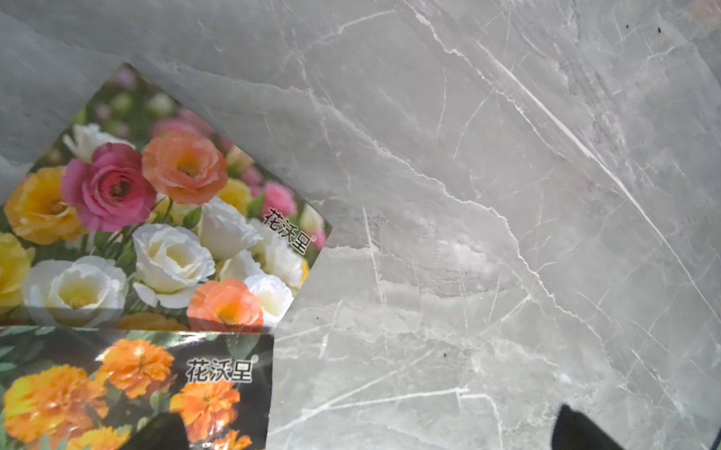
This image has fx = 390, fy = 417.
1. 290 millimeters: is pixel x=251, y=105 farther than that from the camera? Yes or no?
no
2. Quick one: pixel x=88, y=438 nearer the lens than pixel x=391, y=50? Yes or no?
yes
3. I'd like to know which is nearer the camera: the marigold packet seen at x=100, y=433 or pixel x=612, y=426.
the marigold packet seen at x=100, y=433
